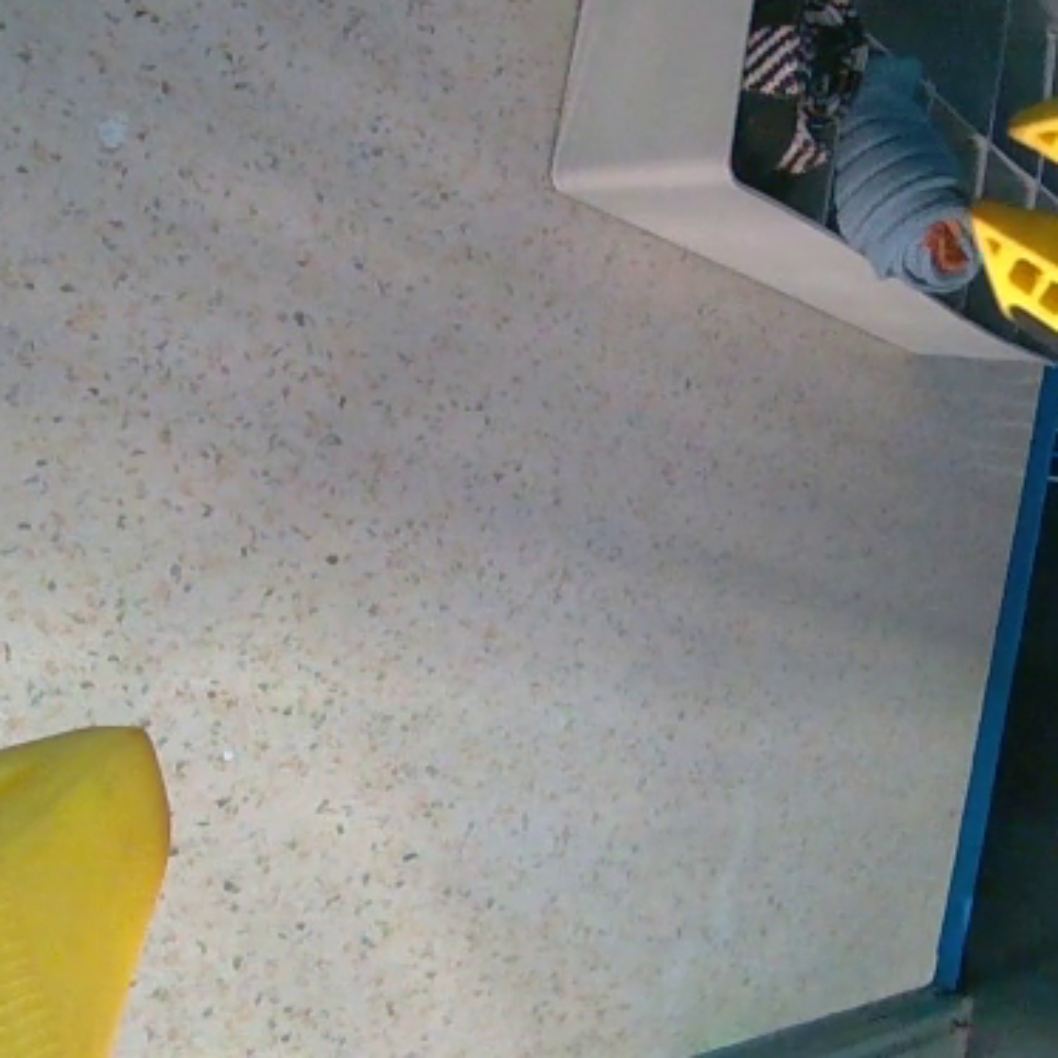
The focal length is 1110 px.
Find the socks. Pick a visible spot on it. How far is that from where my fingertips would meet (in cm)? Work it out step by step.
Where the fingertips would meet: at (613, 792), depth: about 9.3 cm
Socks: at (906, 197), depth: about 38.0 cm
Ahead = object depth - fingertip depth = 38.0 - 9.3 = 28.7 cm
Right of the fingertips: about 10.5 cm
Down from the fingertips: about -10.0 cm
Straight-line distance = sqrt(ahead^2 + right^2 + down^2) = sqrt(28.7^2 + 10.5^2 + (-10.0)^2) = 32.2 cm
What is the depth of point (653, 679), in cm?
46.2
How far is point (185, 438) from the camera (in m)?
0.30
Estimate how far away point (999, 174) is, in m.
0.51
